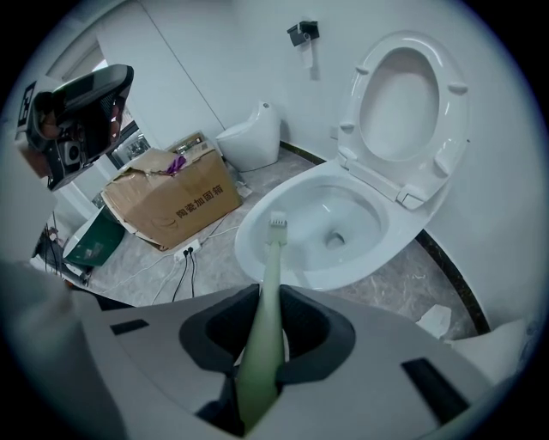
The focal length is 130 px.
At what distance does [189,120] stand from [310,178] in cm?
175.8

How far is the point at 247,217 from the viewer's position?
0.347m

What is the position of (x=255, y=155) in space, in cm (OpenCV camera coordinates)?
(-16.2, -67.2, 121.7)

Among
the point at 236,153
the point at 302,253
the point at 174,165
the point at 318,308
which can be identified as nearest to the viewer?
the point at 318,308

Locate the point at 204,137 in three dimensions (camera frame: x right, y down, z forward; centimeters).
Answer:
(-65.3, -83.1, 105.8)

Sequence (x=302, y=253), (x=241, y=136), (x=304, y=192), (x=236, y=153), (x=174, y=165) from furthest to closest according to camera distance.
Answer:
(x=236, y=153), (x=241, y=136), (x=174, y=165), (x=302, y=253), (x=304, y=192)

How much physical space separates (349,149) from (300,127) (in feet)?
3.150

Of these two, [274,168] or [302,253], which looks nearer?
[302,253]

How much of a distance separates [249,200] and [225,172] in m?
0.326

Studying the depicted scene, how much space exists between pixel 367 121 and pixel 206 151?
0.797 metres

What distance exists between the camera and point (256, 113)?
3.237 ft

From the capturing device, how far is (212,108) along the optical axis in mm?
1207

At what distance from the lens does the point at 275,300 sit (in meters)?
0.100

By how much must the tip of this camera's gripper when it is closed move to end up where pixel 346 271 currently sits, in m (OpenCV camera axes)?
(0.147, 0.037, 0.107)

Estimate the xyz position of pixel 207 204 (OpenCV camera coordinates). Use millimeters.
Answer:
(-446, -129, 845)

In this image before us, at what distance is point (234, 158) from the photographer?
4.044ft

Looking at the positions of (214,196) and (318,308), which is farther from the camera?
(214,196)

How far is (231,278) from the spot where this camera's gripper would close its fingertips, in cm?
65.0

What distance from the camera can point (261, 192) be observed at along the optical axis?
3.598ft

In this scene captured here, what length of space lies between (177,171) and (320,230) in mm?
824

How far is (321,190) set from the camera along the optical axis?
45.2cm

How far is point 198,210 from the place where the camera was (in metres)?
0.841

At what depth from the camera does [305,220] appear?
1.604 ft

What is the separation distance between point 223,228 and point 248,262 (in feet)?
2.339

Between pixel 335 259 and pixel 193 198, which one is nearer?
pixel 335 259

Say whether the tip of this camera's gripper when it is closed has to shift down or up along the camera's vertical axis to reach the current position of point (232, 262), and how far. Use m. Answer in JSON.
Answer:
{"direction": "down", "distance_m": 0.181}

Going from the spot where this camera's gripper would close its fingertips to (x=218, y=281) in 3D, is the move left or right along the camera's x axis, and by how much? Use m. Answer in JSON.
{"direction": "left", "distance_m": 0.292}
